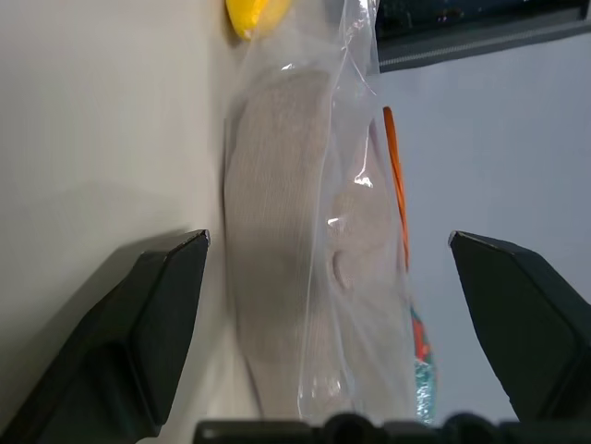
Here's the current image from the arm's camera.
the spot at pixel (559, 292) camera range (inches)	2.7
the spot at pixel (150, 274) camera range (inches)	2.8
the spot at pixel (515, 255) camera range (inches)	3.1
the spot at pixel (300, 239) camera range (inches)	4.6
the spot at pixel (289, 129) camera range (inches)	4.9
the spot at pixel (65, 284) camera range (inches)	2.6
